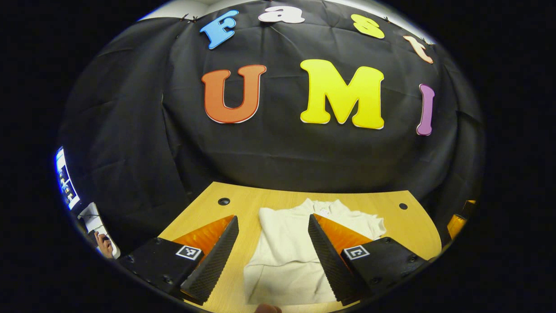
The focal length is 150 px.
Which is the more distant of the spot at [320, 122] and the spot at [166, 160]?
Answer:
spot at [166, 160]
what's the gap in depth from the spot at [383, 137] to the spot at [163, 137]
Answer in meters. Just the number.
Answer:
0.092
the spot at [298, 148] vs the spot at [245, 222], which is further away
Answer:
spot at [298, 148]
